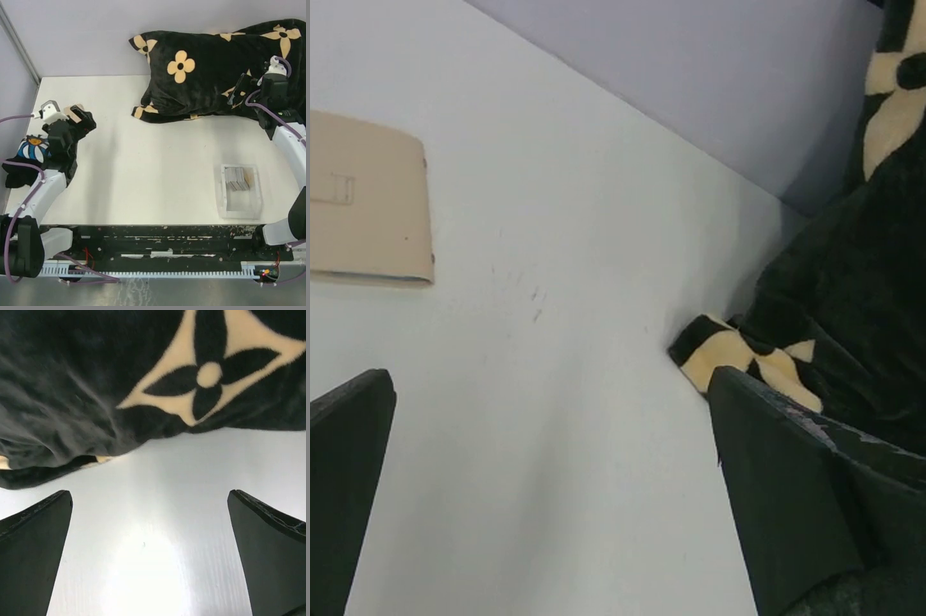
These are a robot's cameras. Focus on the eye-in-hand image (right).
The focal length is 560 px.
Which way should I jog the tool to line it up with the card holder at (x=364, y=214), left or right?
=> left
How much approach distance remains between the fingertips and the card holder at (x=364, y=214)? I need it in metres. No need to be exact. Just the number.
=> 0.17
